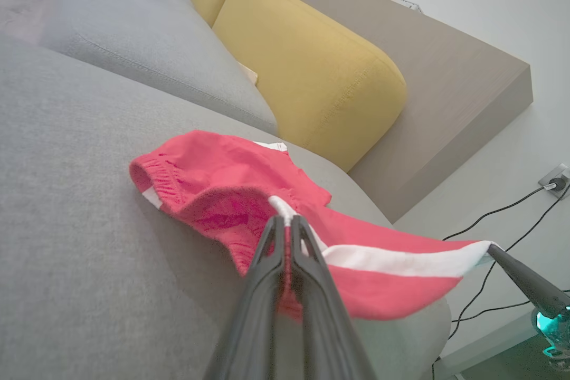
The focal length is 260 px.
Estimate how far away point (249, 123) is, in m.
0.718
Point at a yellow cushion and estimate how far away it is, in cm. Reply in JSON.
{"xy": [332, 85], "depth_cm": 75.5}
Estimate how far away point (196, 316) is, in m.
0.175
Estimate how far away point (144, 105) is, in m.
0.310
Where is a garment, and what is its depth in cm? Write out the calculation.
Pixel: (402, 272)
Opposite edges: (145, 154), (443, 295)
Apparent size = sqrt((443 - 145)^2 + (295 - 154)^2) = 330 px
Actual size: about 24.9 cm
Depth = focal length * actual size / apparent size = 260 * 24.9 / 330 = 19.6 cm
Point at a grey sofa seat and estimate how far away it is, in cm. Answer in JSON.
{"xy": [95, 291], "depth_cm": 14.6}
